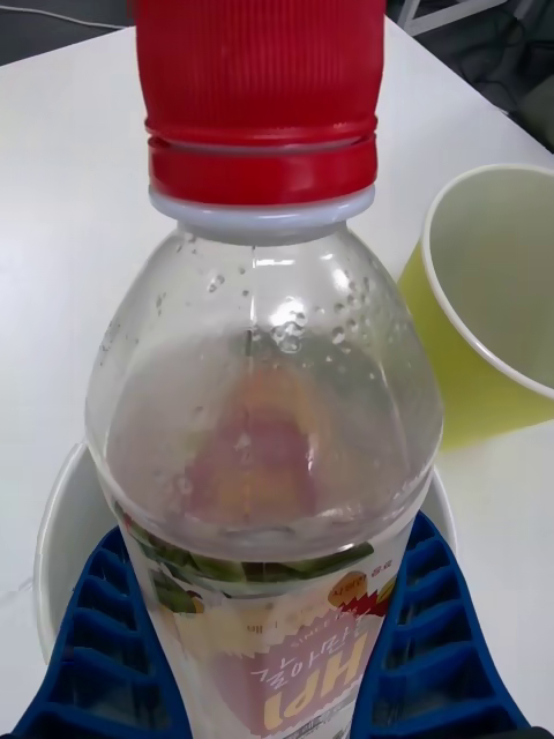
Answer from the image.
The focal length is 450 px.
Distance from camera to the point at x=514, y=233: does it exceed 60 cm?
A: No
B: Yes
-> A: No
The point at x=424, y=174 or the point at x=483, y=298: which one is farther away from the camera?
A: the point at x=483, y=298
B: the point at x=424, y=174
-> B: the point at x=424, y=174
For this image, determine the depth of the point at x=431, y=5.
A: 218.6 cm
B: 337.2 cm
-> A: 218.6 cm
